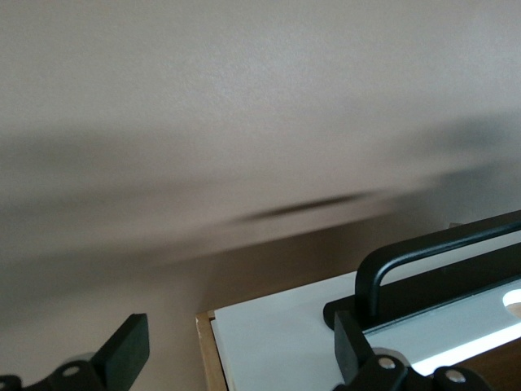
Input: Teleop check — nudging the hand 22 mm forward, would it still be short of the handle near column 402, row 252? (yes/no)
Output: no
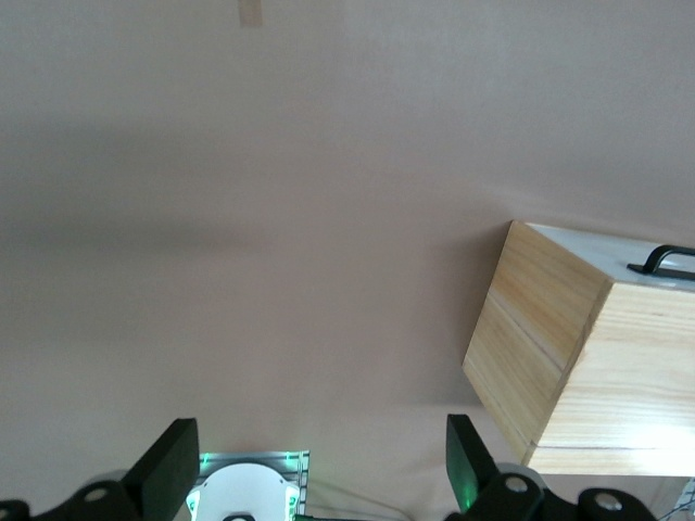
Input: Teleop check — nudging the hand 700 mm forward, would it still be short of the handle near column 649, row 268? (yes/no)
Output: no
